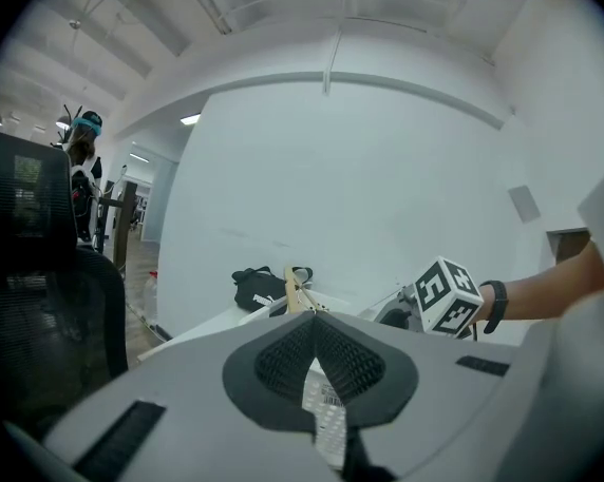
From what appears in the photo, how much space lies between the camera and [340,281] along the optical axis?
712 mm

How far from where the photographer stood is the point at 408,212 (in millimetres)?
640

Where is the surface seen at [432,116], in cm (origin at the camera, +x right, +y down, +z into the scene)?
(72.8, -70.2, 58.3)

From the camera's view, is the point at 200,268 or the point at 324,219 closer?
the point at 324,219

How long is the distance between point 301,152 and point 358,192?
36.3 cm

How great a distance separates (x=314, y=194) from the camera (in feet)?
2.439

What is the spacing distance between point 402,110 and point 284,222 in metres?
0.912

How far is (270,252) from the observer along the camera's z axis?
0.792m

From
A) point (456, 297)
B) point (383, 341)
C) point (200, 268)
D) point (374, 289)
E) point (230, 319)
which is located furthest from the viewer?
point (200, 268)

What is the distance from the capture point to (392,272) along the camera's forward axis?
65.8 centimetres

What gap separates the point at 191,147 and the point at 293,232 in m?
1.042

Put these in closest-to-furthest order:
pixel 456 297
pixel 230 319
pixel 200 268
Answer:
pixel 456 297 < pixel 230 319 < pixel 200 268

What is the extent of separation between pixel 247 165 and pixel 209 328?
81.0 centimetres

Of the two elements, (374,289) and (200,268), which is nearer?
(374,289)

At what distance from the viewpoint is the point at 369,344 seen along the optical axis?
61 mm

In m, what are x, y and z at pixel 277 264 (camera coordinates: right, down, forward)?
(-0.122, 0.115, 0.783)

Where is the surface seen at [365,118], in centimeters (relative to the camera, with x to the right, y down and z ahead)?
(33.3, -65.5, 67.8)

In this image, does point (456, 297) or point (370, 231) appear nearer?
point (456, 297)

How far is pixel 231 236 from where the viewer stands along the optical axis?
33.45 inches

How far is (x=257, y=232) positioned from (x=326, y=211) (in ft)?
1.209

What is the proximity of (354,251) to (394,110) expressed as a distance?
2.688ft

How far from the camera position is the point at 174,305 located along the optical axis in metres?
0.983

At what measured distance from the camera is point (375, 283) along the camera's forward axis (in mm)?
676
